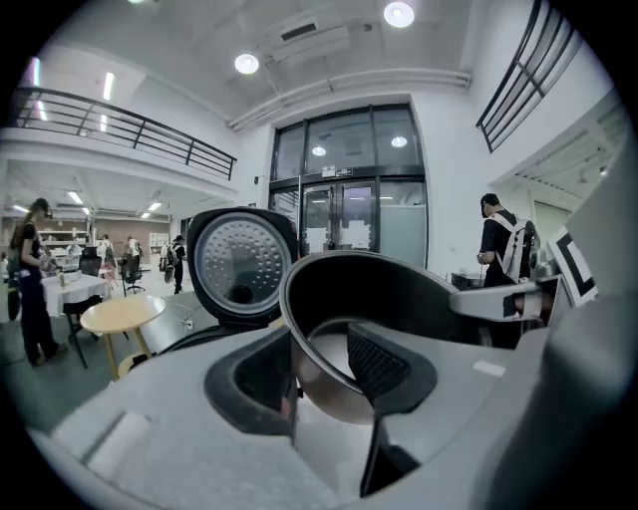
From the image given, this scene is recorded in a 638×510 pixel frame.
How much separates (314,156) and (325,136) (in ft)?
1.897

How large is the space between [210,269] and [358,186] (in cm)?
302.5

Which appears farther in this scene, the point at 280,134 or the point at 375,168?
the point at 280,134

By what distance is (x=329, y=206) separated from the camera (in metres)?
3.023

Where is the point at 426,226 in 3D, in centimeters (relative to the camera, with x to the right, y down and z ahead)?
(195.1, -49.0, 235.8)

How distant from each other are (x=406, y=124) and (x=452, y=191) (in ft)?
5.968

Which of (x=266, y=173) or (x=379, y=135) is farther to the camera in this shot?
(x=266, y=173)

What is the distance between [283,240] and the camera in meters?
0.305

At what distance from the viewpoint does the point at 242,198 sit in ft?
11.780

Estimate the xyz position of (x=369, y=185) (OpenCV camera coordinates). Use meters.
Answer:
(1.000, -1.329, 2.709)

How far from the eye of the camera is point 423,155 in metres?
2.180

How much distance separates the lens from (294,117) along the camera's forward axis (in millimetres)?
3050

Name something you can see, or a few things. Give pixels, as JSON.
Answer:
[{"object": "outer wall", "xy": [330, 383]}]

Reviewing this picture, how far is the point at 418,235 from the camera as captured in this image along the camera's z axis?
7.981 ft

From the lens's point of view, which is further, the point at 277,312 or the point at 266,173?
the point at 266,173

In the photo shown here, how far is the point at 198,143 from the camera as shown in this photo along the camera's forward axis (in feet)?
8.467

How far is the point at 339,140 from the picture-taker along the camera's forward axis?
290.2 cm

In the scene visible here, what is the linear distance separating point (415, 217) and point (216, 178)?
174.92 inches
